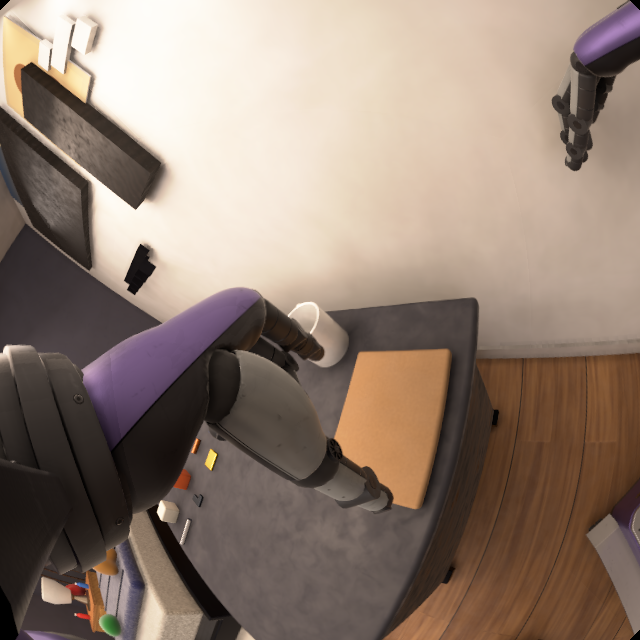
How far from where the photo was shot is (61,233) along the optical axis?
3.922 ft

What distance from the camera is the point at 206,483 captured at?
0.539 meters

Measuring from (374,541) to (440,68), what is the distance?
680 millimetres

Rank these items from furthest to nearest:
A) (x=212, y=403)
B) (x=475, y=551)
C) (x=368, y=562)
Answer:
(x=475, y=551) → (x=368, y=562) → (x=212, y=403)

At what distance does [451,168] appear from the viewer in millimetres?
402

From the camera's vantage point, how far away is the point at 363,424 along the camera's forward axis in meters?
0.366

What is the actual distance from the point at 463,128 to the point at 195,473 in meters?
0.970

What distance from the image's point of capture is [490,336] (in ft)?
2.765

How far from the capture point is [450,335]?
36.8cm

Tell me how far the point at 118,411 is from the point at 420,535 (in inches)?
13.68

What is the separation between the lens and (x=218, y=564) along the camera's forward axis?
374mm

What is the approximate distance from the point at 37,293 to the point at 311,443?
3324 mm

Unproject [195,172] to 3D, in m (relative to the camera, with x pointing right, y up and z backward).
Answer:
(-0.341, 0.404, -0.604)

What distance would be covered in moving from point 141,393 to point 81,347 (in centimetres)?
316.5

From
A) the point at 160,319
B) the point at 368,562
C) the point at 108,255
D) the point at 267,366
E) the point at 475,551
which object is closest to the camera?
the point at 267,366

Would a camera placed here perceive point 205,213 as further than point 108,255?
No

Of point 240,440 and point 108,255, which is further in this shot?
point 108,255

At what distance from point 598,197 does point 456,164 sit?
311 mm

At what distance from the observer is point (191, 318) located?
5.04 inches

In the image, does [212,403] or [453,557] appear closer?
[212,403]

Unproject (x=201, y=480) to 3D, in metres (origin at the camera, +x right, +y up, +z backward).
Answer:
(-0.304, -0.412, -0.557)

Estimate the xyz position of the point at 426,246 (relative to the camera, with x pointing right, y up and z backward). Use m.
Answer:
(0.262, 0.181, -0.607)

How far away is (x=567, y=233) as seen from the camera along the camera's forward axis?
380mm
